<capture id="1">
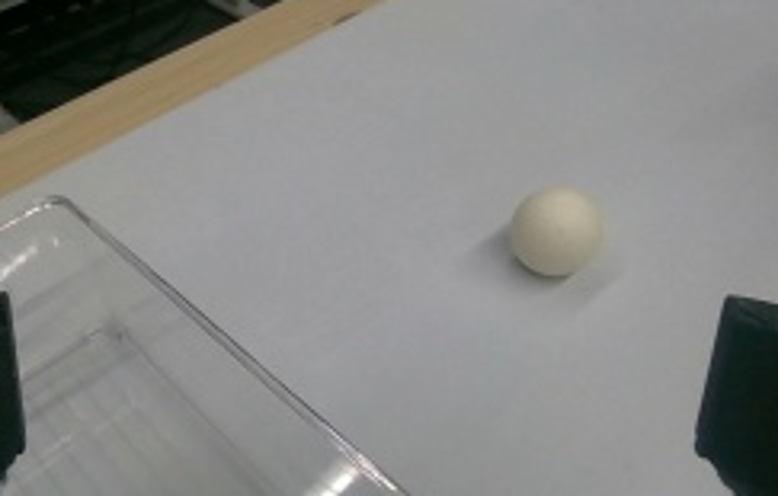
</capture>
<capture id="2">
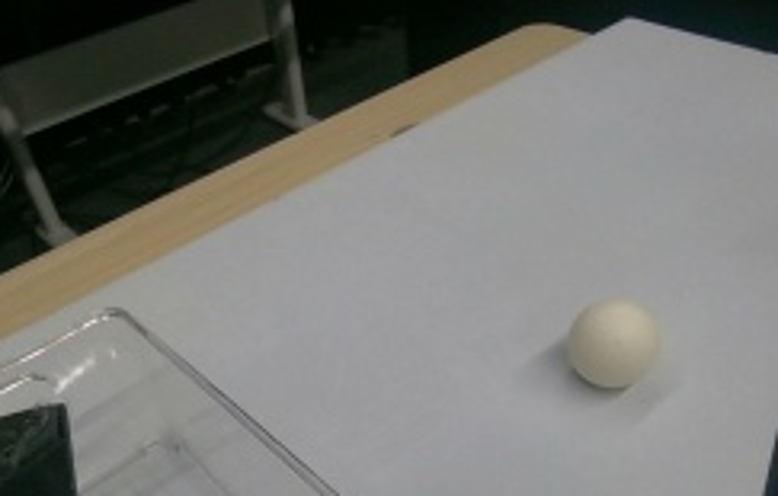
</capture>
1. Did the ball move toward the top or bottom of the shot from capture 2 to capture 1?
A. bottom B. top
B
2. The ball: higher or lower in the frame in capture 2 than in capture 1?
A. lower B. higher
A
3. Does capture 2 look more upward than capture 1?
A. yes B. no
A
